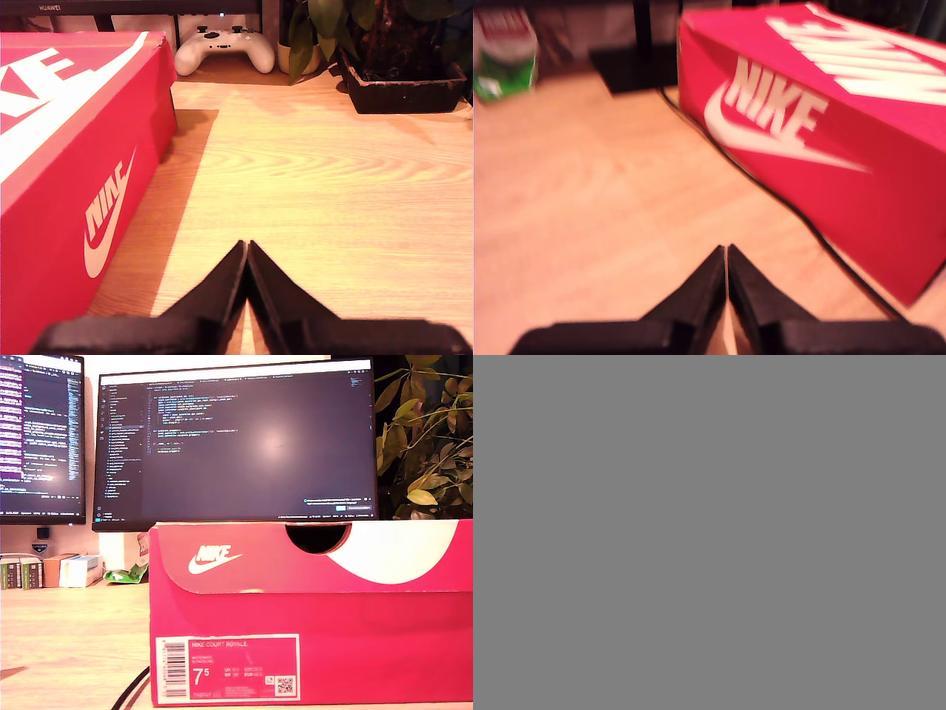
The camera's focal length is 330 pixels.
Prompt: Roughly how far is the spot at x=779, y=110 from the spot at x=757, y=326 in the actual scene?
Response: Just about 234 mm.

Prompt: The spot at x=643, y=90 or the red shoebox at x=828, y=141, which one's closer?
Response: That's the red shoebox at x=828, y=141.

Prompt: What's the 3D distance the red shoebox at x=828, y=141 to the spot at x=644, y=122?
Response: Best guess: 241 mm.

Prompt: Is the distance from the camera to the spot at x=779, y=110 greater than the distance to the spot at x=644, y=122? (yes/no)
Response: No

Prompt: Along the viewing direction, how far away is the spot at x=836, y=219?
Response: 262 mm.

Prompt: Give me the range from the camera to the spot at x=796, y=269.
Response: Around 253 mm.

